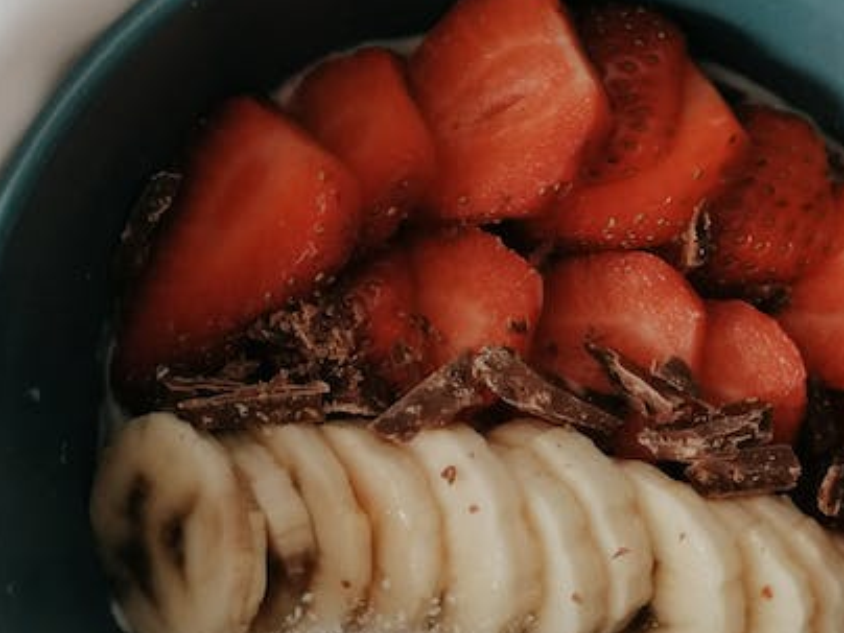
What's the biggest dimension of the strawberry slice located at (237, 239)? About 0.041 m, I think.
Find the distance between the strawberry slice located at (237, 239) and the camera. I'd say 0.408 m.
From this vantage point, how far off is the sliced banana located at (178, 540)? About 0.409 m.
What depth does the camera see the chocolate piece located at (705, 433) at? That's 0.412 m.
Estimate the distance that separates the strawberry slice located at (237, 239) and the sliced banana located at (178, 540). My estimate is 0.039 m.
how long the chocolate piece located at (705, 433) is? Estimated 0.018 m.
